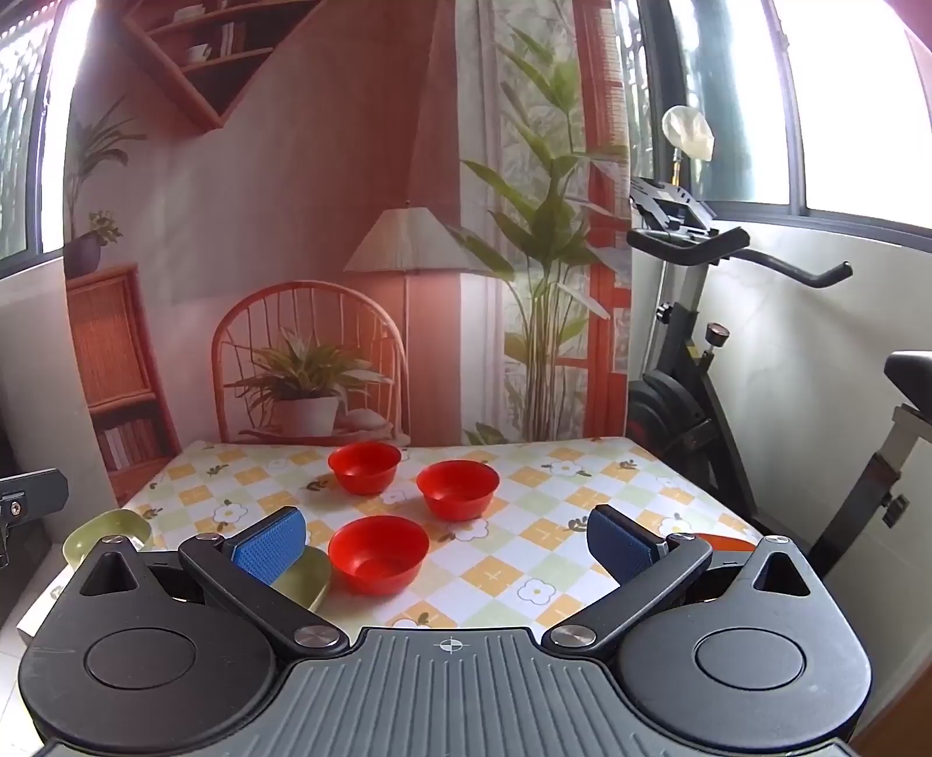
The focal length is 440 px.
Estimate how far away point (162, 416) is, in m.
0.83
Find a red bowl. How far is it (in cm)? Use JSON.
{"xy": [380, 553], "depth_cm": 52.6}
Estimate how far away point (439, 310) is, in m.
0.86
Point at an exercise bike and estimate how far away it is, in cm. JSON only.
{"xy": [677, 418], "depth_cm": 91.1}
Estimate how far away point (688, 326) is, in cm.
87.5
